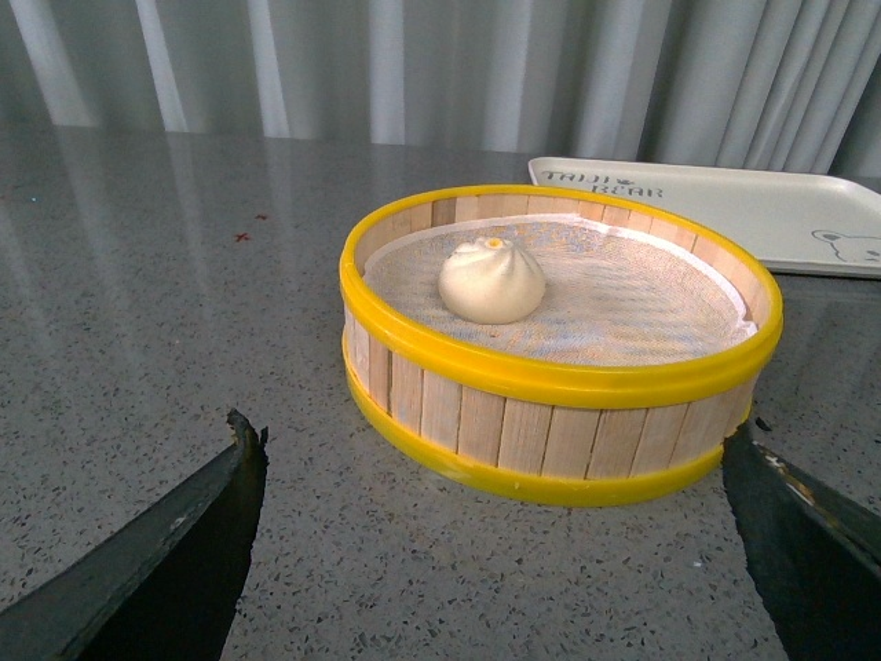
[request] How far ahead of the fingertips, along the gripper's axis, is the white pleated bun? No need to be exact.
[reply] Roughly 18 centimetres.
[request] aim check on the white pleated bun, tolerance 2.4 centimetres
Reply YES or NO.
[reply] NO.
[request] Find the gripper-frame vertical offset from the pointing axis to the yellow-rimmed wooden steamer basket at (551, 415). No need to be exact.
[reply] Down: 6 centimetres.
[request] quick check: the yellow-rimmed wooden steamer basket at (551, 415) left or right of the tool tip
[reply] Right.
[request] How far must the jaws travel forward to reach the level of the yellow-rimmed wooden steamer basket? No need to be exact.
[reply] Roughly 8 centimetres.
